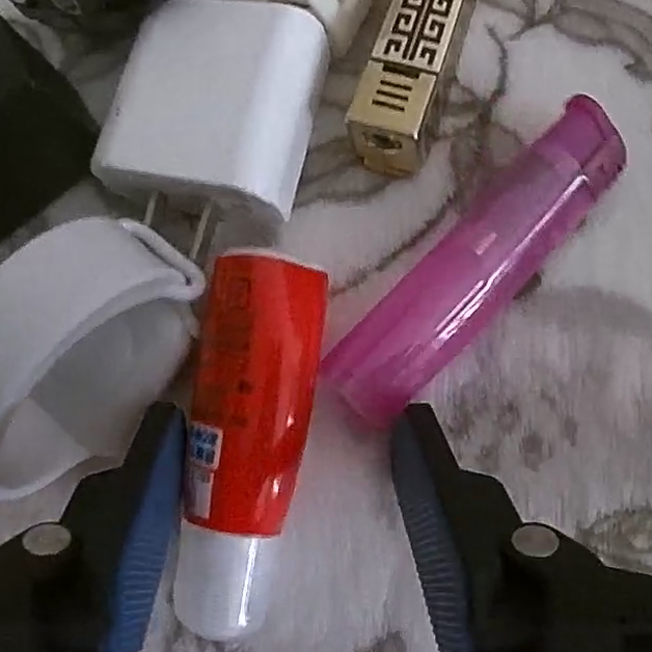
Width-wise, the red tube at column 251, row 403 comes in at 0.022m.
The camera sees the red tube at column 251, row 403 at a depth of 0.108m.
